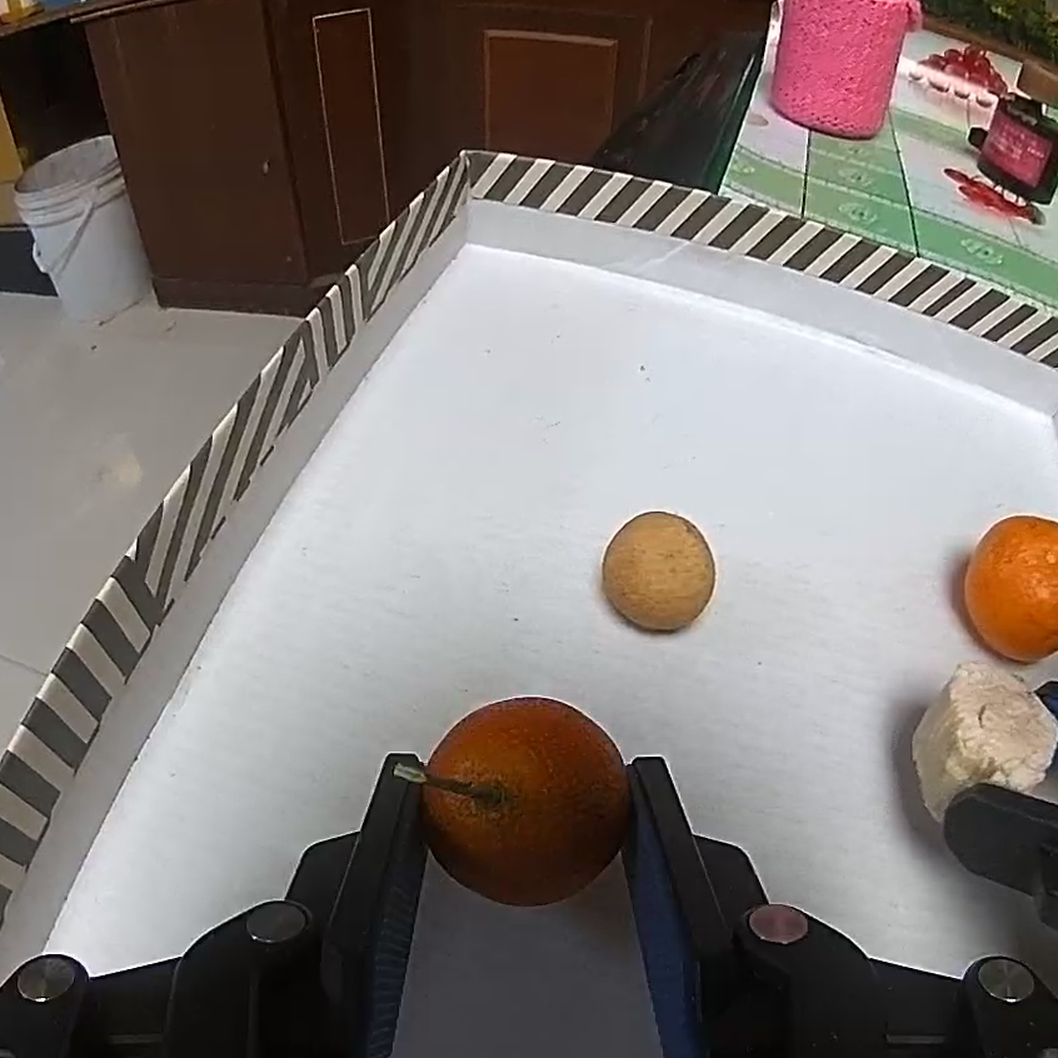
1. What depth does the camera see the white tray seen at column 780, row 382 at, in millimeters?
216 millimeters
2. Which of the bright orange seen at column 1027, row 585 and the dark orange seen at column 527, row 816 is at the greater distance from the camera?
the bright orange
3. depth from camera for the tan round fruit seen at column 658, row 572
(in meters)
0.150 meters
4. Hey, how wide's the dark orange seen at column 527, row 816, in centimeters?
2.9 centimeters
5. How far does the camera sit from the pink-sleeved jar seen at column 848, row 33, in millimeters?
325 millimeters
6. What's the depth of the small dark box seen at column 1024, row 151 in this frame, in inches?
13.6 inches
